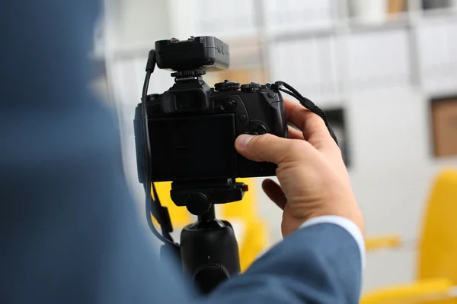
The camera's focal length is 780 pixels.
The tripod at (209, 232) is at a depth of 72.3 cm.
Point (263, 141) is at a depth of 65.9 cm.
The shirt cuff at (344, 226) is at a depth of 57.8 cm.
The digital camera at (204, 117) is at a depth of 69.5 cm.
Point (65, 256) is at a depth of 52.3 cm.
Point (17, 47) is at a depth of 50.2 cm.
The scene depth at point (39, 214) is 51.7 cm.
Taking depth into account, the digital camera at (204, 117) and the tripod at (209, 232) are 10.9 cm apart.
